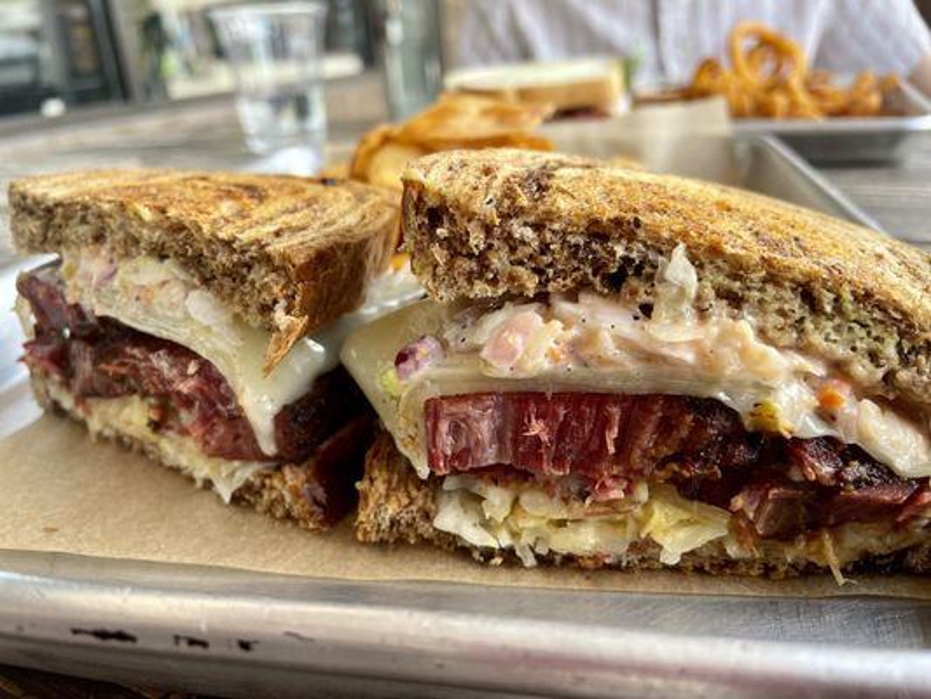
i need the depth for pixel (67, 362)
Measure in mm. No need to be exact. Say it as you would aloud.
three hundred thirty-nine millimetres
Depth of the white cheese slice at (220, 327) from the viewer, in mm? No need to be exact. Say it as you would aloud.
two hundred ninety-nine millimetres
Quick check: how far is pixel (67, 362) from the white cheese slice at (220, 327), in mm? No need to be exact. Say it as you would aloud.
sixty-five millimetres
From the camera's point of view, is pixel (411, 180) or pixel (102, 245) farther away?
pixel (102, 245)
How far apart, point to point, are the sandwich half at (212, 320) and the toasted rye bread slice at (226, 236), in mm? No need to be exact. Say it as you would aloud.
twenty-three millimetres
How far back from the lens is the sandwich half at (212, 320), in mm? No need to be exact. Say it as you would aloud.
two hundred ninety-nine millimetres
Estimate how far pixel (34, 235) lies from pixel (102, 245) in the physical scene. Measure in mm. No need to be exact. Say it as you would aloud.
twenty-five millimetres
